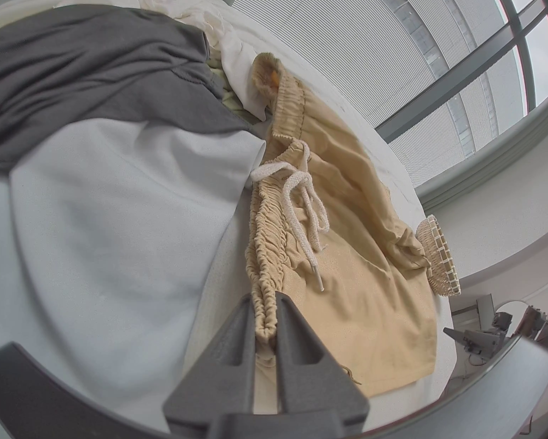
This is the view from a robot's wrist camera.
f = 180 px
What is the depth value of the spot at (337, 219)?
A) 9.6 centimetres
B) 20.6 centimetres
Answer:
B)
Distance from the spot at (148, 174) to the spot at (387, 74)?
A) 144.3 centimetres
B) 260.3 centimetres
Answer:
A)
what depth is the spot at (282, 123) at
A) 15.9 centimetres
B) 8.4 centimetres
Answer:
A)
